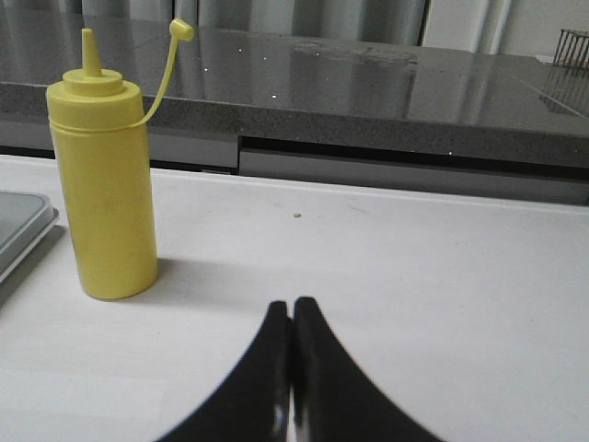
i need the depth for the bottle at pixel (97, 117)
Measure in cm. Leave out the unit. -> 29.6
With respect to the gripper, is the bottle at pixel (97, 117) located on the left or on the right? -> left
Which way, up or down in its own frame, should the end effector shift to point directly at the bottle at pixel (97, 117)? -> up
